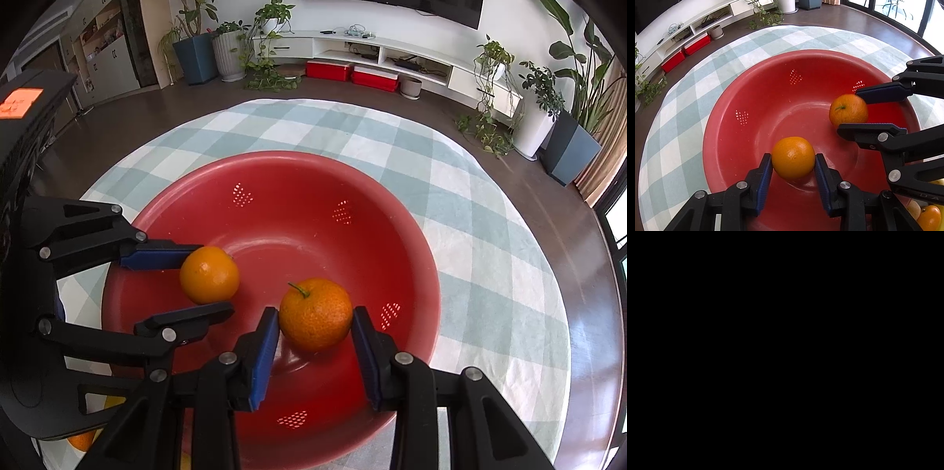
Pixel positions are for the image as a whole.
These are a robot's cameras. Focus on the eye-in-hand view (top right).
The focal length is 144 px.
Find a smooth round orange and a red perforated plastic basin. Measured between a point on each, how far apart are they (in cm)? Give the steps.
Smooth round orange: pixel (792, 157), depth: about 10.4 cm
Red perforated plastic basin: pixel (750, 84), depth: about 14.8 cm
Gap across the image: about 8.1 cm
Depth gap = 14.8 - 10.4 = 4.4 cm
Total distance = sqrt(gap across the image^2 + depth gap^2) = sqrt(8.1^2 + 4.4^2) = 9.2 cm
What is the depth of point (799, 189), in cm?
13.3
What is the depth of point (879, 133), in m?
0.09
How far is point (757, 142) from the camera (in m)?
0.16
